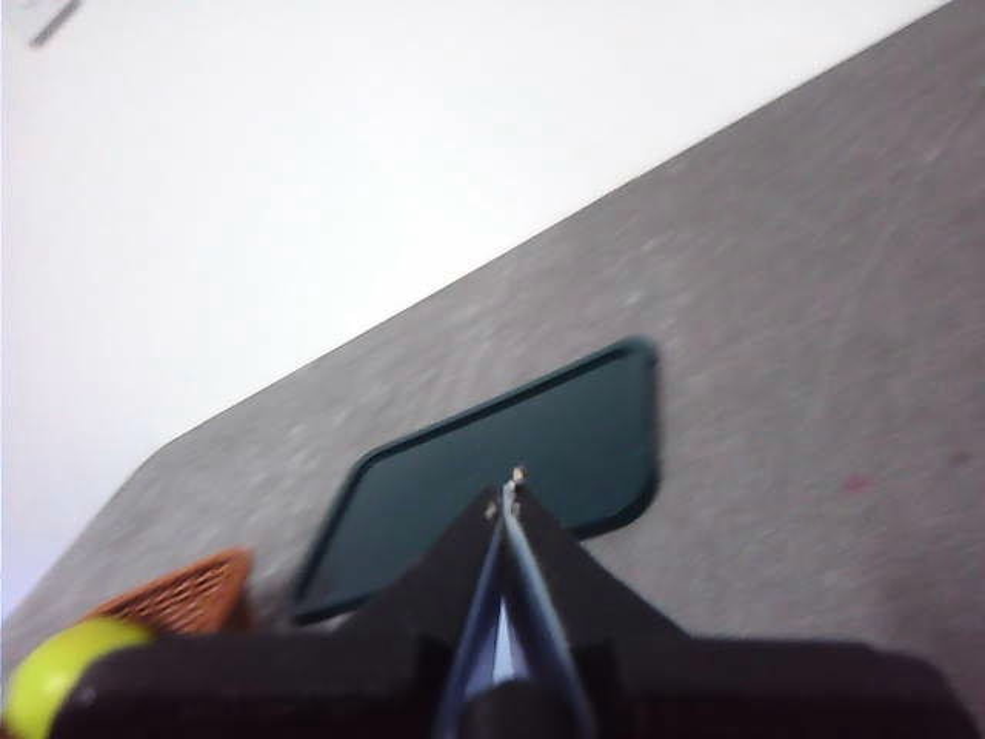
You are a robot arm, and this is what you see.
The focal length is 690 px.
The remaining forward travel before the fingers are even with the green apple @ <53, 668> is 21cm.
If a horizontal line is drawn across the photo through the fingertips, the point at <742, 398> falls above it.
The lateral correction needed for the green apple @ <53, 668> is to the left.
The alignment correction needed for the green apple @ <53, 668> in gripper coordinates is 27cm left and 24cm down.
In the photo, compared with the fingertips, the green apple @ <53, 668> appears lower.
